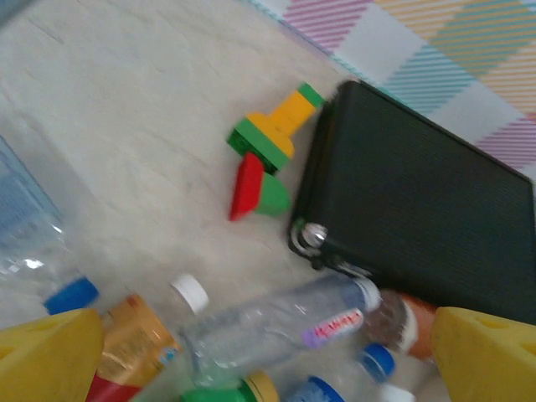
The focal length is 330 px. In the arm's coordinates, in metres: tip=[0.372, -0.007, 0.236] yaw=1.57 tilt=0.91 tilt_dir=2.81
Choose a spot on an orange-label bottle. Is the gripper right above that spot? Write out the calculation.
Orange-label bottle: pixel (134, 347)
Where the gripper would land: (171, 333)
Offset right in the picture ≈ -0.027 m
Offset up in the picture ≈ -0.009 m
Picture right, in the arm's axes = (cos(yaw), sin(yaw)) = (cos(1.57), sin(1.57)) = (0.001, 1.000)
Picture up, in the arm's axes = (-sin(yaw), cos(yaw)) = (-1.000, 0.001)
Move = offset right * picture right + offset up * picture up = -0.027 * (0.001, 1.000) + (-0.009) * (-1.000, 0.001) = (0.009, -0.027) m
Target = tip + move = (0.372, -0.007) + (0.009, -0.027) = (0.381, -0.034) m
Length of the move = sqrt(0.009^2 + (-0.027)^2) = 0.028 m
Lined up (within 0.02 m)? 0.028 >= 0.02, so no
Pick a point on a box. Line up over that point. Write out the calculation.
Box: pixel (419, 225)
Where the gripper would land: (171, 333)
Offset right in the picture ≈ 0.224 m
Offset up in the picture ≈ 0.099 m
Picture right, in the arm's axes = (cos(yaw), sin(yaw)) = (cos(1.57), sin(1.57)) = (0.001, 1.000)
Picture up, in the arm's axes = (-sin(yaw), cos(yaw)) = (-1.000, 0.001)
Move = offset right * picture right + offset up * picture up = 0.224 * (0.001, 1.000) + 0.099 * (-1.000, 0.001) = (-0.099, 0.224) m
Target = tip + move = (0.372, -0.007) + (-0.099, 0.224) = (0.273, 0.217) m
Length of the move = sqrt((-0.099)^2 + 0.224^2) = 0.245 m
Lined up before moving (within 0.02 m)? 0.245 >= 0.02, so no
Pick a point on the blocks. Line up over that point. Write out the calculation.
Blocks: pixel (266, 159)
Where the gripper would land: (171, 333)
Offset right in the picture ≈ 0.075 m
Offset up in the picture ≈ 0.162 m
Picture right, in the arm's axes = (cos(yaw), sin(yaw)) = (cos(1.57), sin(1.57)) = (0.001, 1.000)
Picture up, in the arm's axes = (-sin(yaw), cos(yaw)) = (-1.000, 0.001)
Move = offset right * picture right + offset up * picture up = 0.075 * (0.001, 1.000) + 0.162 * (-1.000, 0.001) = (-0.162, 0.075) m
Target = tip + move = (0.372, -0.007) + (-0.162, 0.075) = (0.210, 0.068) m
Length of the move = sqrt((-0.162)^2 + 0.075^2) = 0.179 m
Lined up before moving (within 0.02 m)? 0.179 >= 0.02, so no
